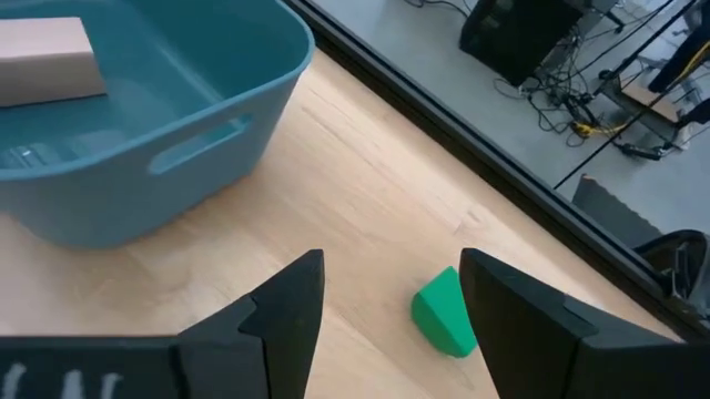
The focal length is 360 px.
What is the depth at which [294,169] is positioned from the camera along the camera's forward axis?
0.223m

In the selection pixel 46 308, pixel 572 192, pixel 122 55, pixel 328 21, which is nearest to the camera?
pixel 46 308

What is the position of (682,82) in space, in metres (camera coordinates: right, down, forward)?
(2.266, -0.817, 2.460)

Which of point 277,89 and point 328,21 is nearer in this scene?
point 277,89

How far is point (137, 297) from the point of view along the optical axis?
15.7cm

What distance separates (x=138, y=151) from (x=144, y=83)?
0.131 metres

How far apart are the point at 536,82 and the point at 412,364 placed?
8.651 ft

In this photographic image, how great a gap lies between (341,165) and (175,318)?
0.130 m

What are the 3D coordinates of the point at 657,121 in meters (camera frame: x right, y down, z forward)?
(2.072, -0.543, 2.436)

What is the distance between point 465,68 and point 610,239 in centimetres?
214.7

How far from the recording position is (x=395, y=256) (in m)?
0.213

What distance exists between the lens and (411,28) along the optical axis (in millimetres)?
2194

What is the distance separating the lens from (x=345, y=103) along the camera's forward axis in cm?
27.1

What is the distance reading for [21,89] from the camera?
176 mm

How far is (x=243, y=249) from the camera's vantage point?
0.606 feet

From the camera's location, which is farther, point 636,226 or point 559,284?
point 636,226

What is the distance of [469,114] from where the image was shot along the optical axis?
1.944m
